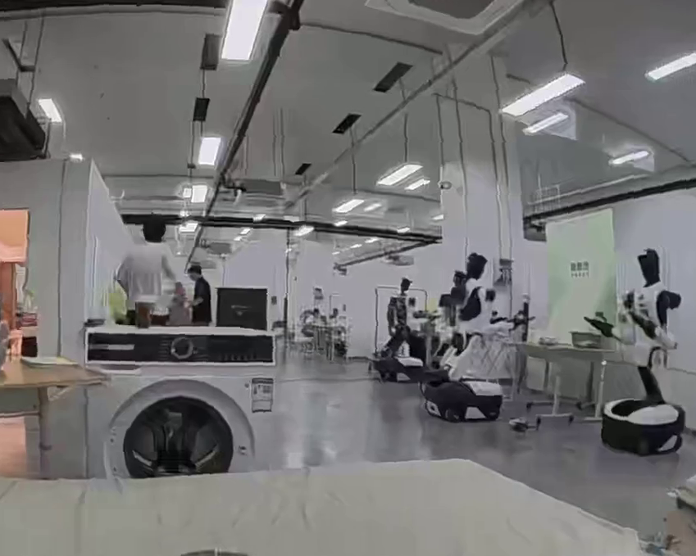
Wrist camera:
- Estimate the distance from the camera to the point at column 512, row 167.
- Around 720 cm
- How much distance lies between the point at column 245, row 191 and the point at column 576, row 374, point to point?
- Around 599 cm
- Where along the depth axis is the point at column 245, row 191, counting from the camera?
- Around 811 cm
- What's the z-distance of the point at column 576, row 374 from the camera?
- Around 522 cm
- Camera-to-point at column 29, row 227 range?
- Around 526 cm
